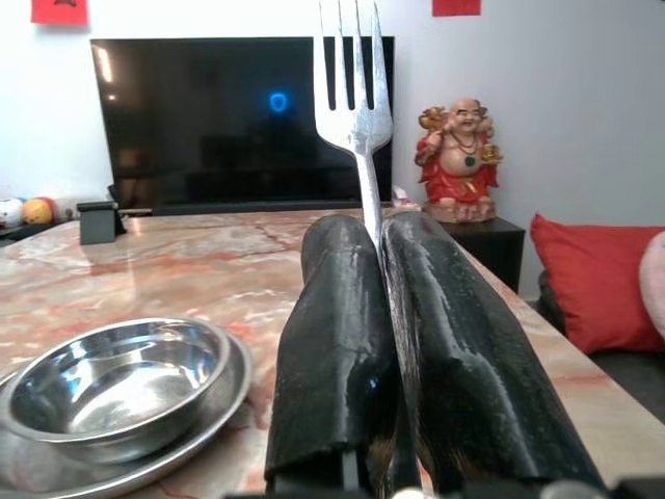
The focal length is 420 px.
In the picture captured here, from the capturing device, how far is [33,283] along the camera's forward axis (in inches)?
24.31

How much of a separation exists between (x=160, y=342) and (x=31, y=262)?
0.53 m

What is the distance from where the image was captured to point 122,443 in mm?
238

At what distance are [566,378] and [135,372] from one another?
0.36m

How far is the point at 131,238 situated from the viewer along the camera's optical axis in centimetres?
85.6

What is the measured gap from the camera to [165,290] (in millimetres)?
570

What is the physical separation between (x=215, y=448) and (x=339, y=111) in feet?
0.84

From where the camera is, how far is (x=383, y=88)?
121 mm

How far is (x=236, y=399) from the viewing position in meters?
0.29

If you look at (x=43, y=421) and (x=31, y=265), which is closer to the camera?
(x=43, y=421)

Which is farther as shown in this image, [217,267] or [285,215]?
[285,215]

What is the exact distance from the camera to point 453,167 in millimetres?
1560

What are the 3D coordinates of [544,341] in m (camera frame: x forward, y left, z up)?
(0.428, -0.218, -0.097)

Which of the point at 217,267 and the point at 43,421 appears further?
the point at 217,267

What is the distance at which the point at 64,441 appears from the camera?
230 millimetres

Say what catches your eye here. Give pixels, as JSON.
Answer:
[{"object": "dark screen", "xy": [238, 120]}]

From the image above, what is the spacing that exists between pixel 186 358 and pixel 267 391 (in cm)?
7.1

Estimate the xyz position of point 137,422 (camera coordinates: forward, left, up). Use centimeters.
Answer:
(24.1, 11.2, -10.1)
